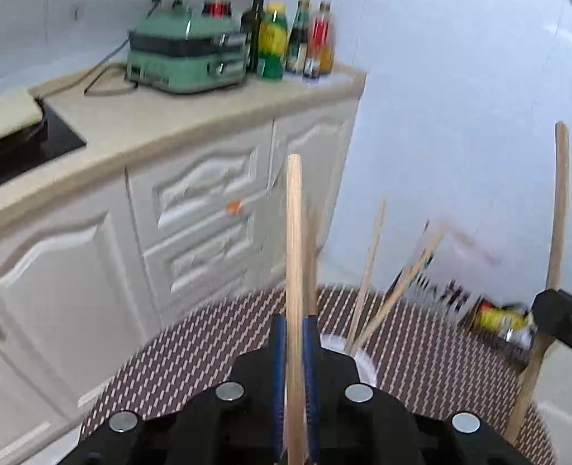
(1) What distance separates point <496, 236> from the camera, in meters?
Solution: 0.925 meters
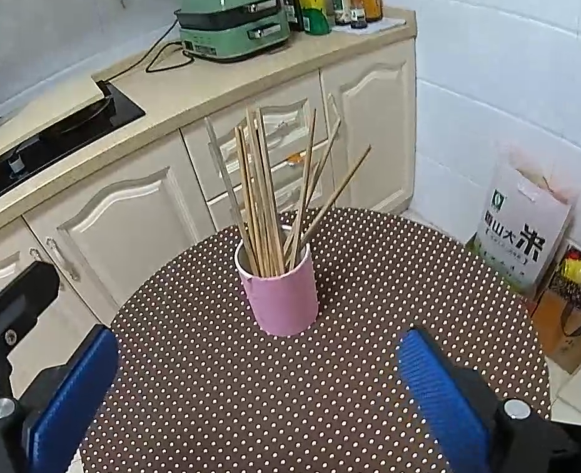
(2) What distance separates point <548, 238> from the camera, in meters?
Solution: 0.816 meters
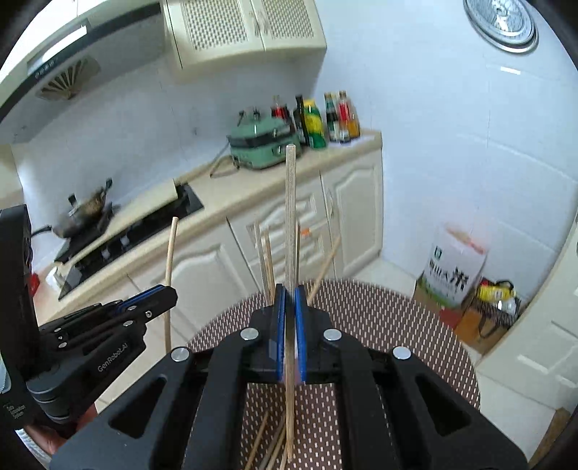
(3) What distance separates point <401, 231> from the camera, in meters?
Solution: 1.097 meters
